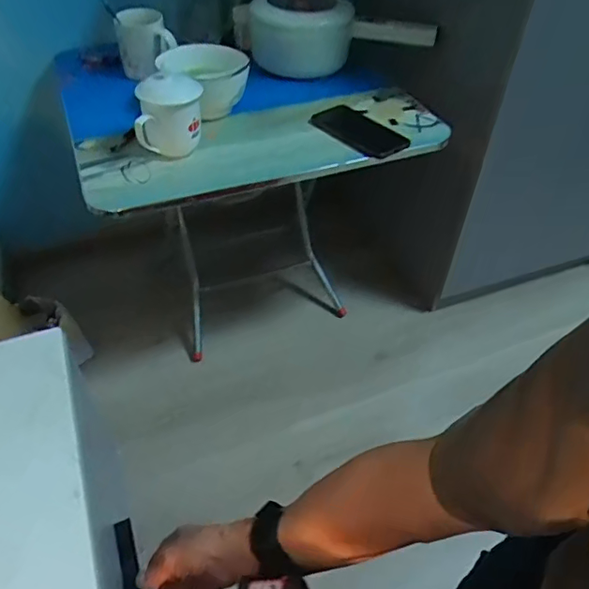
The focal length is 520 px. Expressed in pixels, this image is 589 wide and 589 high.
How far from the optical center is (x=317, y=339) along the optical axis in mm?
1303

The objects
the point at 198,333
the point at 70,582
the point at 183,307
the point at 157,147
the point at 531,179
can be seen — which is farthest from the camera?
the point at 183,307

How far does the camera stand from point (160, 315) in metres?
1.436

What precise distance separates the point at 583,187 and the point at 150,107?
1009 millimetres

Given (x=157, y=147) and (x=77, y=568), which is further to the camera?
(x=157, y=147)

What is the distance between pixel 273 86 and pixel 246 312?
527mm

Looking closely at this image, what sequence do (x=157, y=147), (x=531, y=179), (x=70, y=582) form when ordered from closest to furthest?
(x=70, y=582) < (x=157, y=147) < (x=531, y=179)

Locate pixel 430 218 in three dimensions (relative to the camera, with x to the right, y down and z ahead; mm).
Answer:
(334, -185, 1282)

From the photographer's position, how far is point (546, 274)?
1395 millimetres

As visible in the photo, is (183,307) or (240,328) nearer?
(240,328)

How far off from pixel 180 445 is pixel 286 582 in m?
0.631

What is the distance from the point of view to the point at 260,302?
1307 millimetres

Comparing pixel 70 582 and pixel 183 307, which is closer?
pixel 70 582

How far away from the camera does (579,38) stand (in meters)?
0.773

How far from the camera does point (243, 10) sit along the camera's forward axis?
42.88 inches

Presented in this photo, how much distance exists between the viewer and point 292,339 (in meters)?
1.298

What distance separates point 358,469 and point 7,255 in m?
1.163

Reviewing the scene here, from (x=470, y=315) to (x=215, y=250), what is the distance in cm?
69.2

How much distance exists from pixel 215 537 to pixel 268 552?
7.6 cm

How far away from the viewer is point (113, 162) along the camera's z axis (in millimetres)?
784

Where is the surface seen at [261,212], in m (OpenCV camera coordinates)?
(-0.085, -0.210, 1.343)

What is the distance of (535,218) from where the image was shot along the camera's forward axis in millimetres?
1240

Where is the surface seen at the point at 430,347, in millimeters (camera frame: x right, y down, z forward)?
(325, 126, 1248)
